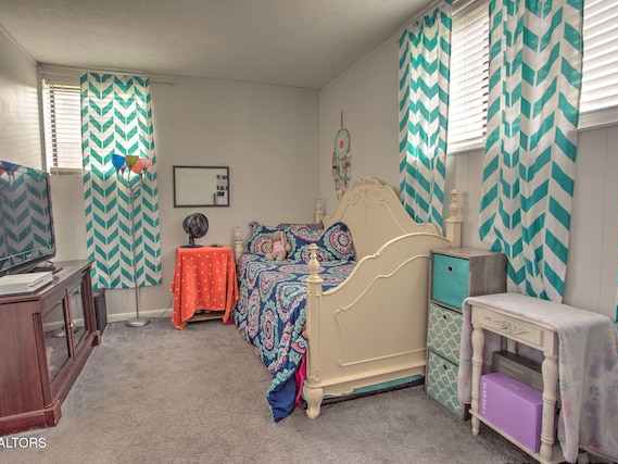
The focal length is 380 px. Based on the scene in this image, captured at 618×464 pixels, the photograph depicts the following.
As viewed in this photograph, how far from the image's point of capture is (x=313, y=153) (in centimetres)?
433

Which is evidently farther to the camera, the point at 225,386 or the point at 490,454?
the point at 225,386

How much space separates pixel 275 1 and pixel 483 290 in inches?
83.8

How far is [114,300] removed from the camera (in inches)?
146

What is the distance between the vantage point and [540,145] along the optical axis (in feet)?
6.11

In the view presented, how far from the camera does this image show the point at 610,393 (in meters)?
1.57

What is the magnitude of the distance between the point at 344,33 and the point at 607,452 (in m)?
2.89

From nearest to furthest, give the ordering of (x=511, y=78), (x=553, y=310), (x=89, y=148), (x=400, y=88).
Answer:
(x=553, y=310)
(x=511, y=78)
(x=400, y=88)
(x=89, y=148)

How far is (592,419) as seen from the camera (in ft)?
5.25

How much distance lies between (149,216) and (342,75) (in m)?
2.38

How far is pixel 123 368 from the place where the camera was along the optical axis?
8.63ft

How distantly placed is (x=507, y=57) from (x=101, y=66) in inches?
132

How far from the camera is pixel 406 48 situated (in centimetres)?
275

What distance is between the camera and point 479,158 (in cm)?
231

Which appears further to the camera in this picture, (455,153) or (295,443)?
(455,153)

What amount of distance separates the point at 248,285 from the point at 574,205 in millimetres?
2420

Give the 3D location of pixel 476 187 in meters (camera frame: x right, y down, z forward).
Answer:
(1.01, -0.27, 2.32)

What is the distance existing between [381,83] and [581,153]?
5.81 ft

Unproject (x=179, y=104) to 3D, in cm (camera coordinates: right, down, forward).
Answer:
(-132, -129, 380)

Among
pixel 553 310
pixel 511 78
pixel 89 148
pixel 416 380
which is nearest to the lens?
pixel 553 310

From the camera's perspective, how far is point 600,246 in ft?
5.54

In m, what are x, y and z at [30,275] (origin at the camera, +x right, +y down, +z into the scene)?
(-1.50, 0.23, 1.98)

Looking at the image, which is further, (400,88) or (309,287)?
(400,88)
